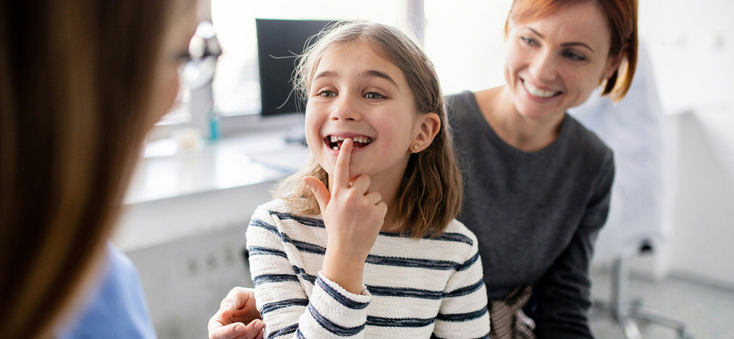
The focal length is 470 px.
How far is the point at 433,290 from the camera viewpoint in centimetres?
81

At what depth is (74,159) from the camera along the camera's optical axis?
32 cm

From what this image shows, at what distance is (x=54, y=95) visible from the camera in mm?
302

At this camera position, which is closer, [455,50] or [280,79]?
[280,79]

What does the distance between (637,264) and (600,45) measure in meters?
2.49

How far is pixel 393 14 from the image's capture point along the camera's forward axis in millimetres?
3029

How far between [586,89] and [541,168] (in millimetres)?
205

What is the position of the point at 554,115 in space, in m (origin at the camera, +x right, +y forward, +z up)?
(0.45, 1.13, 0.13)

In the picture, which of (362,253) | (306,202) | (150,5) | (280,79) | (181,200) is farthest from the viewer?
(280,79)

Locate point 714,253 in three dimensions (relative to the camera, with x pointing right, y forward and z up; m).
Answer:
(2.06, 2.80, -0.50)

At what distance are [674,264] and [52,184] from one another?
3.49 meters

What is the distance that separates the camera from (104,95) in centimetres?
33

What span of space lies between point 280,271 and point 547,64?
0.71 metres

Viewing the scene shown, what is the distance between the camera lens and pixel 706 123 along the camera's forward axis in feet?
8.97

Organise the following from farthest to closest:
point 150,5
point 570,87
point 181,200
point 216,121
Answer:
point 216,121, point 181,200, point 570,87, point 150,5

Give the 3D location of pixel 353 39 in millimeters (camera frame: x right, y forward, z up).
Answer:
(-23, 776, 214)

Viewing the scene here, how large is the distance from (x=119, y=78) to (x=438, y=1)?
2.96 meters

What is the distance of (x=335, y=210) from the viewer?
27.1 inches

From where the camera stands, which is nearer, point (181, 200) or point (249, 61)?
point (181, 200)

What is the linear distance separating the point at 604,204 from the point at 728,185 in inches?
83.4

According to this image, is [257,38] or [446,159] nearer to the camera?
[446,159]

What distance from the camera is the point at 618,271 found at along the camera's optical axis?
2.45 metres

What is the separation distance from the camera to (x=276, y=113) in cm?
188
